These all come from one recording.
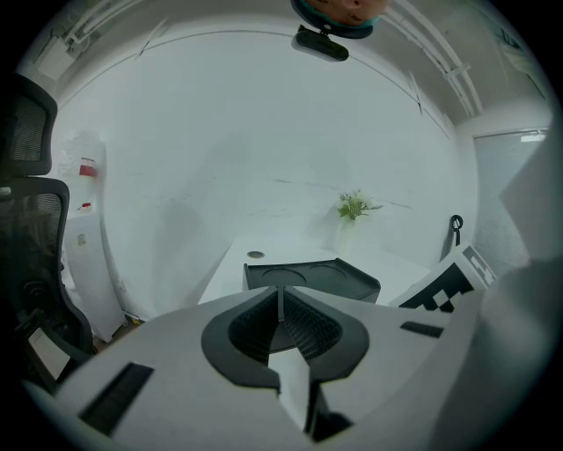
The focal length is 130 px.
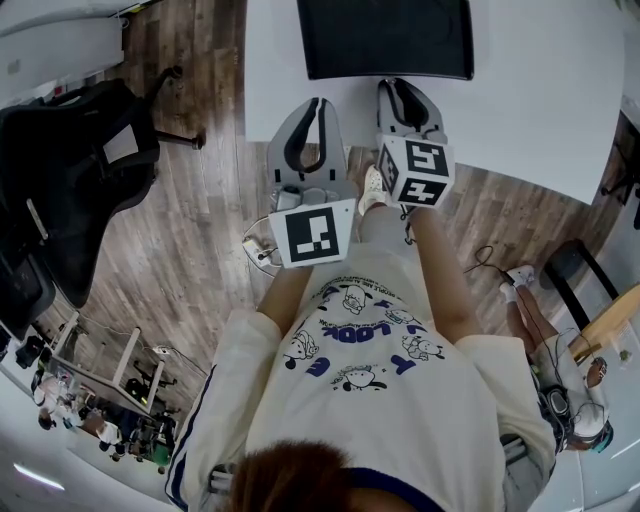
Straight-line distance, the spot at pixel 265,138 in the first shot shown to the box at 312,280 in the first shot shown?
Straight line: 22.6 inches.
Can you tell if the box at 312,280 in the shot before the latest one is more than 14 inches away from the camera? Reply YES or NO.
NO.
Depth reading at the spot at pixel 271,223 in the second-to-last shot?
The spot at pixel 271,223 in the second-to-last shot sits about 23.0 inches away.
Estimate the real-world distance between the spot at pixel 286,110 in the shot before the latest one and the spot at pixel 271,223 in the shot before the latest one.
About 21.2 inches apart.
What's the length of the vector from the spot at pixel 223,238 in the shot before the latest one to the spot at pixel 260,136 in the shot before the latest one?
Roughly 18.7 inches in a straight line.
